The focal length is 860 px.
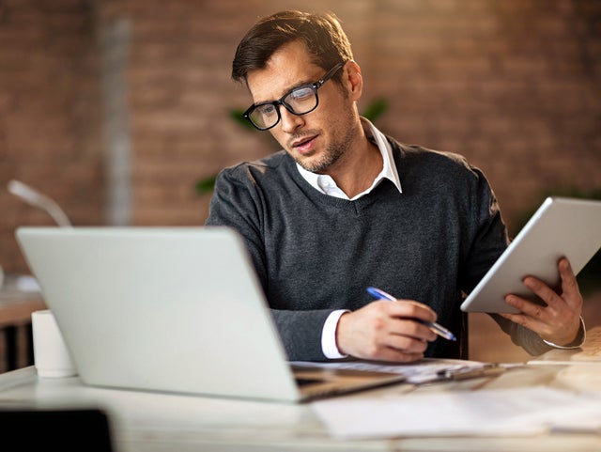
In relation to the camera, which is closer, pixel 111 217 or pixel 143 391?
pixel 143 391

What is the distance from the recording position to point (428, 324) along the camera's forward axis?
48.5 inches

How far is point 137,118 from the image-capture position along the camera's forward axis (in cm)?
399

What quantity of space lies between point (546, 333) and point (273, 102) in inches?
26.4

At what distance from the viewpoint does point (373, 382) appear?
1144 millimetres

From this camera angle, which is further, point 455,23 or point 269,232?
point 455,23

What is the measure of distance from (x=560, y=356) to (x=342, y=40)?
85cm

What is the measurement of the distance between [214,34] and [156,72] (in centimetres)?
32

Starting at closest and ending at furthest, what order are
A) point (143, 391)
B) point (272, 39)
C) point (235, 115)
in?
point (143, 391)
point (272, 39)
point (235, 115)

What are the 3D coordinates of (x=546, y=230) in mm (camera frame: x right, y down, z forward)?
(375, 7, 1316)

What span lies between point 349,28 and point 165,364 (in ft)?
10.1

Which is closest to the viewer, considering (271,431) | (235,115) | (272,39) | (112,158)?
(271,431)

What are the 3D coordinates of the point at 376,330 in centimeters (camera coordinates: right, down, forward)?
(11, 15, 123)

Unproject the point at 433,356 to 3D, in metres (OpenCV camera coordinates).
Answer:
(0.27, 0.27, 1.78)

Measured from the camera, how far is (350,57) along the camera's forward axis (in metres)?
1.91

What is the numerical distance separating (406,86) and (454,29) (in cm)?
36

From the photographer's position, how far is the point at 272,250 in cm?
174

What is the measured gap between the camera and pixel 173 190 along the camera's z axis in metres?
4.02

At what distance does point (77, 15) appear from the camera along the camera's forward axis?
4.31m

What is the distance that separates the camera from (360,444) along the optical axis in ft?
2.95

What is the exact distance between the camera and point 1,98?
4176 millimetres

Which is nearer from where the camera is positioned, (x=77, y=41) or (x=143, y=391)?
(x=143, y=391)

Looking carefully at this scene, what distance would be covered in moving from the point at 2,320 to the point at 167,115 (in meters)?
1.72
